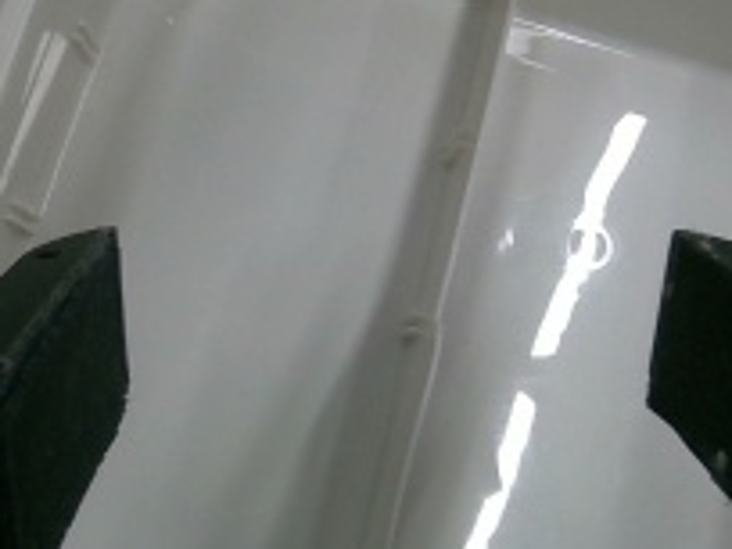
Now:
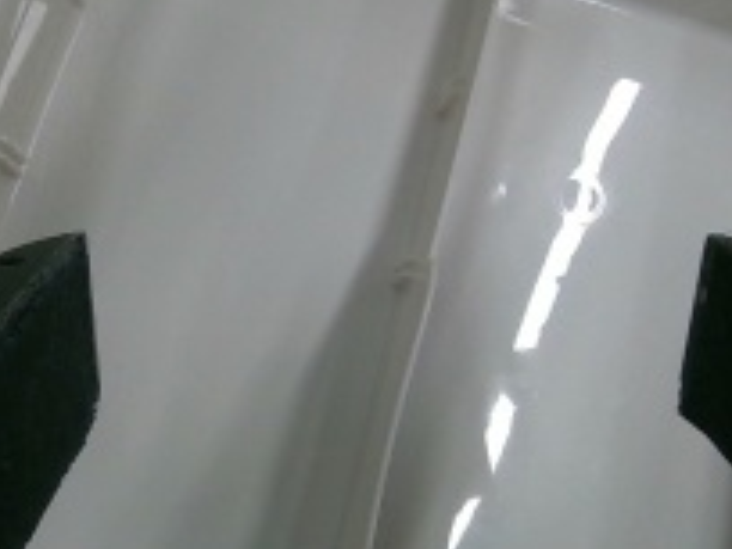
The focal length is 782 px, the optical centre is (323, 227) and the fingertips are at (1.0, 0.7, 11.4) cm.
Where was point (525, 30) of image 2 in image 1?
[534, 75]
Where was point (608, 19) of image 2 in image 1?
[615, 63]
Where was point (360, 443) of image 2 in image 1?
[371, 492]
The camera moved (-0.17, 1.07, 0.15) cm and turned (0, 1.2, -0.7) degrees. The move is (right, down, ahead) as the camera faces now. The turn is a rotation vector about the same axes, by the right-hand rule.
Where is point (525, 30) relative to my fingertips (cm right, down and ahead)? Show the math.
In image 1: (534, 75)
Lens distortion: small
Corrected for the turn = (534, 75) rotated by (0, -1.2, 0.7) degrees = (518, 78)
Shift in y = 78 - 30 = 48 px
Pixels from centre = 78 - 227 = -149 px
Depth = (focal length * move down - pixels from centre * move ahead) / shift = (782 * 1.07 - (-149) * 0.15) / 48 = (836.74 - (-22.35)) / 48 = 859.09 / 48 = 17.9 cm
Right of the camera = (x - centre x) * depth / focal length = (525 - 323) * 17.9 / 782 = 4.6 cm
Down from the camera = (y - centre y) * depth / focal length = (30 - 227) * 17.9 / 782 = -4.5 cm
Offset = (right, down, depth) - fingertips = (4.6, -4.5, 17.9) - (1.0, 0.7, 11.4) = (3.6, -5.2, 6.5) cm
Between the fingers? no
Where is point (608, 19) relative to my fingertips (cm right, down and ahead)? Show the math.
In image 1: (615, 63)
Lens distortion: small
Corrected for the turn = (615, 63) rotated by (0, -1.2, 0.7) degrees = (598, 68)
Shift in y = 68 - 19 = 49 px
Pixels from centre = 68 - 227 = -159 px
Depth = (focal length * move down - pixels from centre * move ahead) / shift = (782 * 1.07 - (-159) * 0.15) / 49 = (836.74 - (-23.85)) / 49 = 860.59 / 49 = 17.6 cm
Right of the camera = (x - centre x) * depth / focal length = (608 - 323) * 17.6 / 782 = 6.4 cm
Down from the camera = (y - centre y) * depth / focal length = (19 - 227) * 17.6 / 782 = -4.7 cm
Offset = (right, down, depth) - fingertips = (6.4, -4.7, 17.6) - (1.0, 0.7, 11.4) = (5.4, -5.4, 6.2) cm
Between the fingers? no
